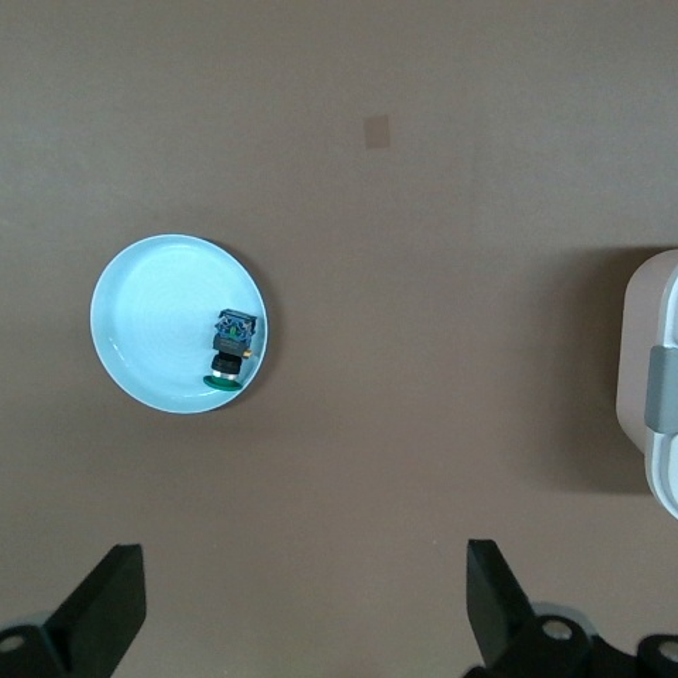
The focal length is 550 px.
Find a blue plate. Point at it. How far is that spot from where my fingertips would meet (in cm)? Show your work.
Where the fingertips would meet: pixel (309, 552), depth ~ 16.4 cm
Blue plate: pixel (161, 295), depth ~ 56.9 cm
Ahead = object depth - fingertip depth = 56.9 - 16.4 = 40.5 cm
Right of the fingertips ~ -17.9 cm
Down from the fingertips ~ -11.4 cm
Total distance = sqrt(ahead**2 + right**2 + down**2) = sqrt(40.5**2 + (-17.9)**2 + (-11.4)**2) = 45.7 cm
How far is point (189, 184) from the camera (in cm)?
54.6
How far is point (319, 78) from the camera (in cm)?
51.8
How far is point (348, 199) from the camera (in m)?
0.538
